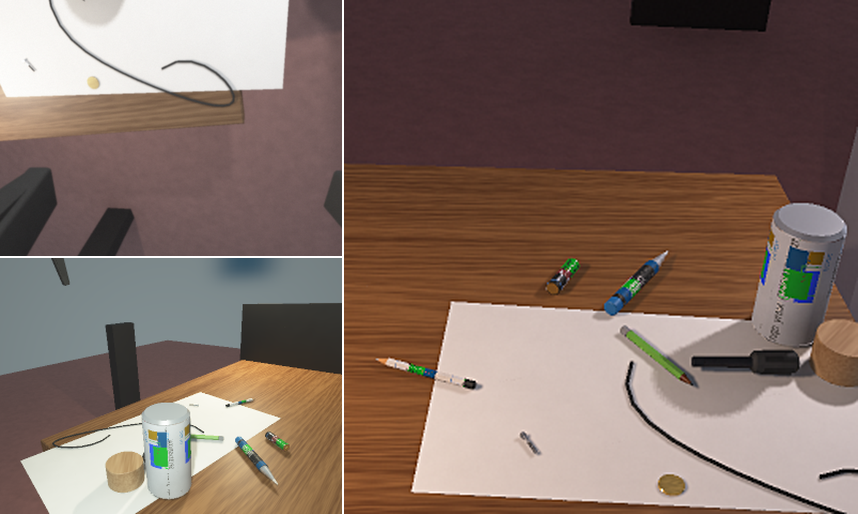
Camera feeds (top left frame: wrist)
farthest of the spot at [16, 169] and the bolt near [28, 65]: the spot at [16, 169]
camera proximity the coin near [93, 83] vs the spot at [313, 141]: the coin near [93, 83]
camera proximity the spot at [78, 70] vs the spot at [102, 153]: the spot at [78, 70]
front-most of the spot at [198, 192], the spot at [293, 119]: the spot at [293, 119]
the spot at [180, 164] observed depth: 1.5 metres
distance from the bolt near [28, 65] to the spot at [293, 119]: 1.1 metres
